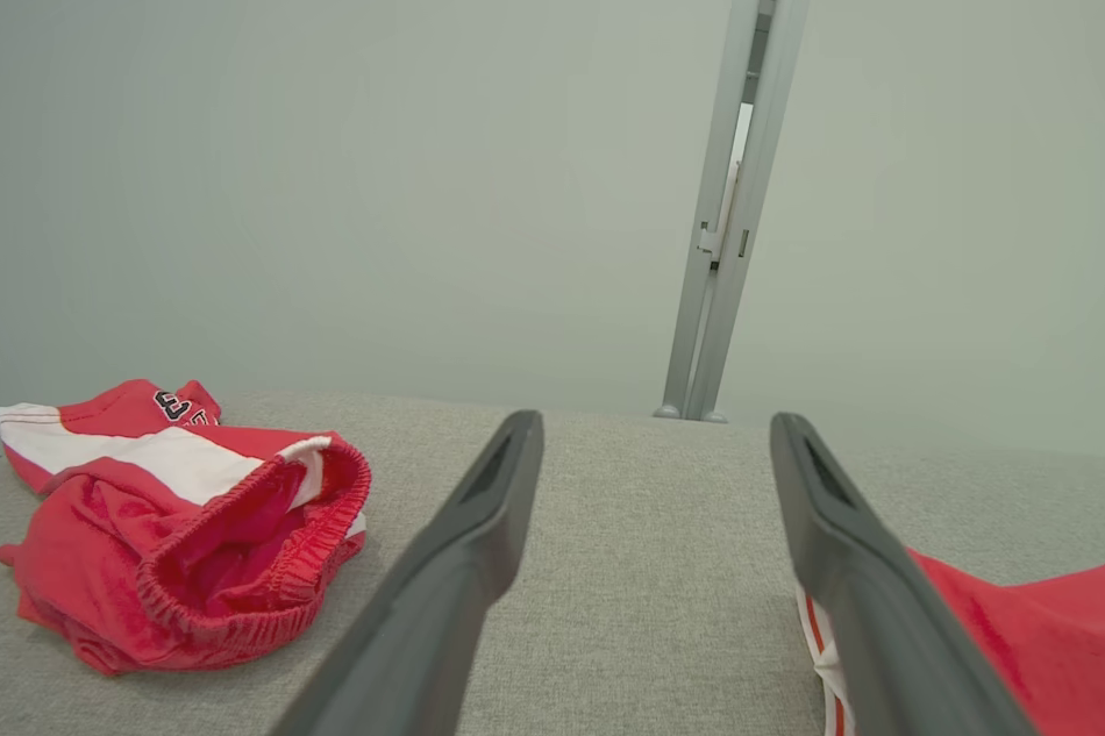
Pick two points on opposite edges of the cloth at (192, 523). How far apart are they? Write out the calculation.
True span ≈ 14.6 cm
Endpoints: (27, 531), (362, 516)
Span in the image = √((362 - 27)² + (531 - 516)²) = 335 px
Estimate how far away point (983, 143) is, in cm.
71.3
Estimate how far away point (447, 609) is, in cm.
6.8
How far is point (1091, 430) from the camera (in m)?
0.92
